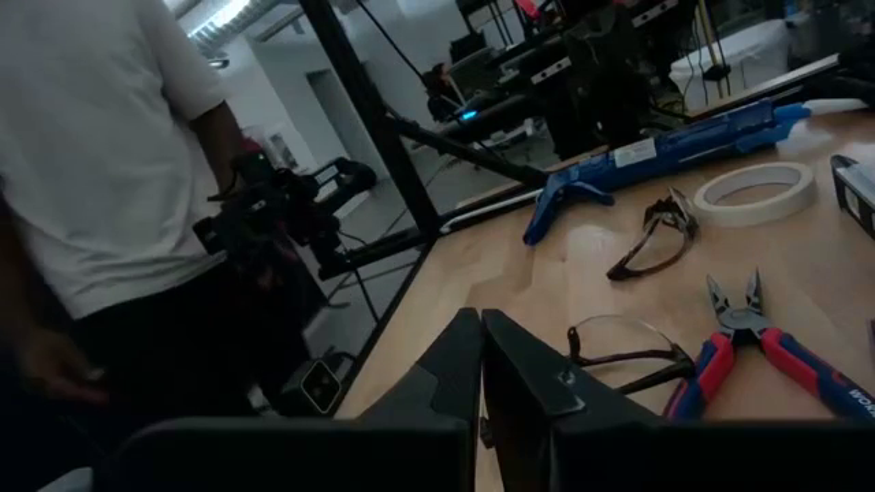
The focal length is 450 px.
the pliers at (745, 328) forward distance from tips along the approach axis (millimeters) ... 157
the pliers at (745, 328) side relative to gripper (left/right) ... right
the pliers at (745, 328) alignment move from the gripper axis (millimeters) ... 189 right and 95 down
